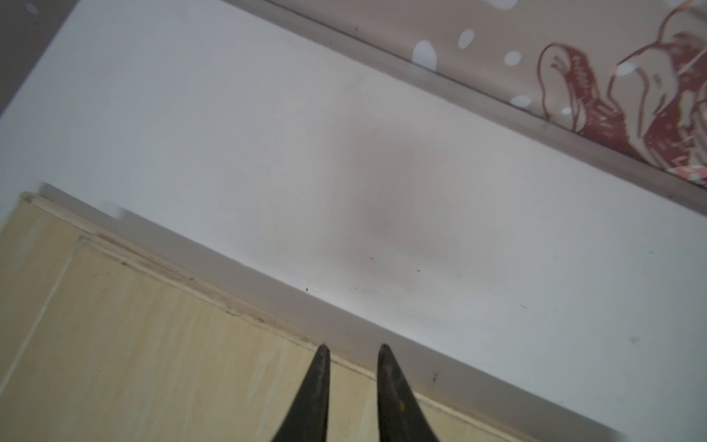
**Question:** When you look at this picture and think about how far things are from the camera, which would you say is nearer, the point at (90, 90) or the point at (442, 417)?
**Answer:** point at (442, 417)

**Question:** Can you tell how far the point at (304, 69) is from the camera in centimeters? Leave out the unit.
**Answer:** 15.9

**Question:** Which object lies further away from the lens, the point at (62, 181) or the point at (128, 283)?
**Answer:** point at (62, 181)

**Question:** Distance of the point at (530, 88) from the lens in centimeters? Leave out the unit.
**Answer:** 16.8

